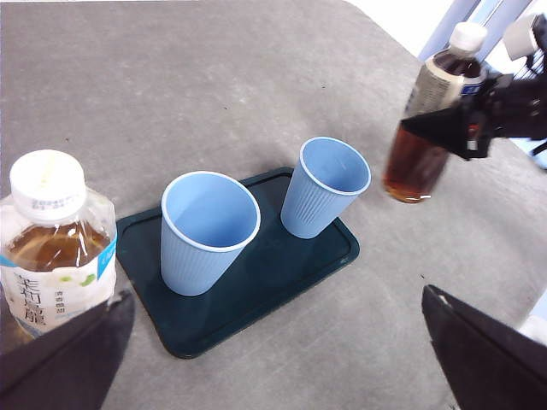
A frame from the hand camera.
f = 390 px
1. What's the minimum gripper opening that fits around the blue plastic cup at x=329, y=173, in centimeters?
Approximately 7.3 centimeters
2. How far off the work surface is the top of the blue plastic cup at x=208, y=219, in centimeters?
Approximately 11.4 centimeters
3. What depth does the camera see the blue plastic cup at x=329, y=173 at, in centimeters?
Approximately 47.1 centimeters
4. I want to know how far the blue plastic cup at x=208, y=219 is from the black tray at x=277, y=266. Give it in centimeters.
Approximately 11.0 centimeters
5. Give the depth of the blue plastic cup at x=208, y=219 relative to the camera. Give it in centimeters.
Approximately 38.1 centimeters
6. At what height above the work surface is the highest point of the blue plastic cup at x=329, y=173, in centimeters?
Approximately 10.9 centimeters
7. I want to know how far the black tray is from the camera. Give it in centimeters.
Approximately 44.8 centimeters
